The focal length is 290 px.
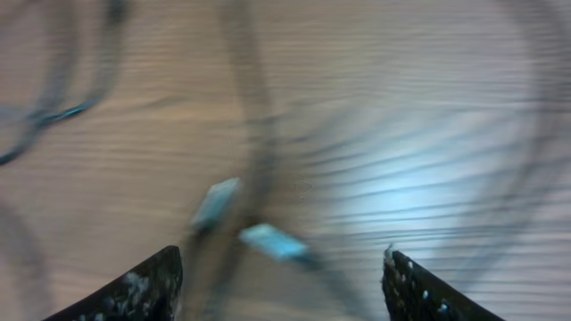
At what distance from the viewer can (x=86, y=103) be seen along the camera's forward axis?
0.21m

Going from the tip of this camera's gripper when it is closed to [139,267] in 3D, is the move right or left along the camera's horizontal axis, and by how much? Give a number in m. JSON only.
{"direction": "left", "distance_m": 0.037}

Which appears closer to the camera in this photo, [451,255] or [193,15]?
[451,255]

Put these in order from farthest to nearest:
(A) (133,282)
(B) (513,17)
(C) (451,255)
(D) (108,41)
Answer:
(D) (108,41) > (B) (513,17) > (C) (451,255) > (A) (133,282)

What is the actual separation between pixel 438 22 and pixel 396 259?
0.564 ft

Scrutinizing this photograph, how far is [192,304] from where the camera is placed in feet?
0.57

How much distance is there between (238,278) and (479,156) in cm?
16.2

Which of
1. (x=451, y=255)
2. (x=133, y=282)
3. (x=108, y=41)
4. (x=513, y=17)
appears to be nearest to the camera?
(x=133, y=282)

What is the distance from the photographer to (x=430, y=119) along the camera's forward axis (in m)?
0.18

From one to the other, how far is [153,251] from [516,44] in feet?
0.87

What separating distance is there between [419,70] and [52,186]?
0.26 meters

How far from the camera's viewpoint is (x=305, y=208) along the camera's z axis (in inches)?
7.01

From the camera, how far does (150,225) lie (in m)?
0.19

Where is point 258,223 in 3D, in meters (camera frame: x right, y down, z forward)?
(-0.018, 0.039, 0.180)

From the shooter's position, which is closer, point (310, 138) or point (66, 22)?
point (310, 138)

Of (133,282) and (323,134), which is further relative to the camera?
(323,134)

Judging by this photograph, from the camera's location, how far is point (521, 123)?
0.563 ft

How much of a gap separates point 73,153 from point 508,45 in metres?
0.30

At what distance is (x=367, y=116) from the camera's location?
18.4 cm

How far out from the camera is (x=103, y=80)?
213 millimetres

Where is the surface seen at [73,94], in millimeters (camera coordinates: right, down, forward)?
(-159, -49, 214)

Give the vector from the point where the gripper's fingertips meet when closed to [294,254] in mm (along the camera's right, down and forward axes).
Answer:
(6, 22, 79)

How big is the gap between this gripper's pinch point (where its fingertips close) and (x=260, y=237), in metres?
0.09

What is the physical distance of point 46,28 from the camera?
0.749 ft

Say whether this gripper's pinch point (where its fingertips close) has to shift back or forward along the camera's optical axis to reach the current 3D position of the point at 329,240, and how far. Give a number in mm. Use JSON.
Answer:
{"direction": "forward", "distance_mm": 78}

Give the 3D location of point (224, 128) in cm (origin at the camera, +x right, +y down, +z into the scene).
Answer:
(-4.2, -2.2, 19.4)
